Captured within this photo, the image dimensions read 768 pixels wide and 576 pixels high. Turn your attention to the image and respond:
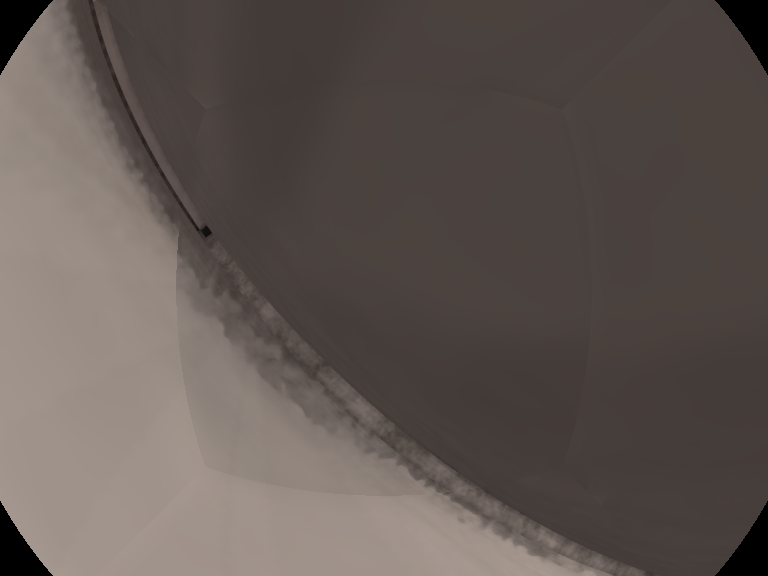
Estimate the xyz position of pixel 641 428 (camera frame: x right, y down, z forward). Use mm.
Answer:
(164, 89, 93)

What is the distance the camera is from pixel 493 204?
0.312ft

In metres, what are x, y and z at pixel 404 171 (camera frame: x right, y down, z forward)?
(0.010, -0.055, 0.116)

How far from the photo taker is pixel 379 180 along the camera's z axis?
0.13 m

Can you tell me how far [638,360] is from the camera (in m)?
0.08

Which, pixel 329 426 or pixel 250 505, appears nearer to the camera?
pixel 250 505

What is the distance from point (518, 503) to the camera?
86.7cm

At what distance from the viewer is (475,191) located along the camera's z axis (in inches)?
3.82

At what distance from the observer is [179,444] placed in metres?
0.09

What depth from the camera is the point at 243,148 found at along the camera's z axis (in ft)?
0.77

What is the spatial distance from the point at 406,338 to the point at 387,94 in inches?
9.09

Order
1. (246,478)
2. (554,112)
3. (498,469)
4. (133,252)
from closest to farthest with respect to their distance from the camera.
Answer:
(554,112)
(246,478)
(133,252)
(498,469)

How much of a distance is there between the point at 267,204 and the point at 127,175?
44.7 centimetres

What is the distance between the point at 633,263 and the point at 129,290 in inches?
12.00

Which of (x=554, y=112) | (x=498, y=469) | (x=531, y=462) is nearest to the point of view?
(x=554, y=112)

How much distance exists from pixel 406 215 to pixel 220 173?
44.5 cm

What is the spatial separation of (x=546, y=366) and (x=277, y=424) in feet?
0.91

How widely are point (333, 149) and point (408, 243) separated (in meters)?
0.07

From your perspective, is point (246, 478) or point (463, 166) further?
point (246, 478)

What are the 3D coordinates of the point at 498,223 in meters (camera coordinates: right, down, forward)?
(0.047, -0.027, 0.100)

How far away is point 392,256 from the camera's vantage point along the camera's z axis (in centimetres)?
18.0

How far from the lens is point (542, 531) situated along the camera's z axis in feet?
4.30

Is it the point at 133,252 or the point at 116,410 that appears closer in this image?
the point at 116,410
